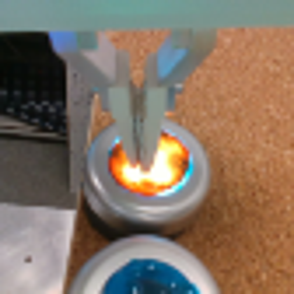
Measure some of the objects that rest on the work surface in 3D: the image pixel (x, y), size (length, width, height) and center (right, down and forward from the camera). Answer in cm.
silver round tin: [127, 211]; [6.5, 5.7, 4.1]; [-0.1, 2.3, 20.1] cm

